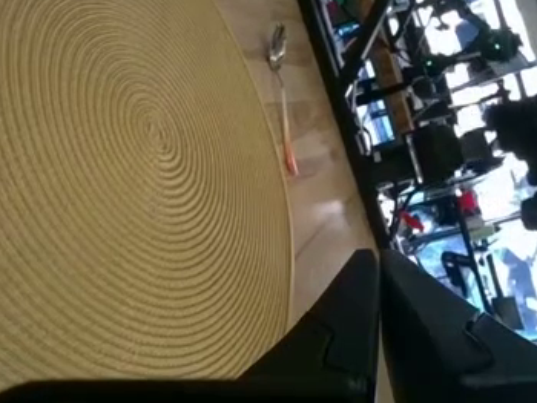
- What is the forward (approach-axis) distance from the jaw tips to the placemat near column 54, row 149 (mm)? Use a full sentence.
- Along where the gripper points, the separation between its tips and the placemat near column 54, row 149 is 121 mm.
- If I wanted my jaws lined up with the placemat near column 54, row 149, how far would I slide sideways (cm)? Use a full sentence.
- Compared with the fingertips, the placemat near column 54, row 149 sits off to the side by 14.0 cm left.
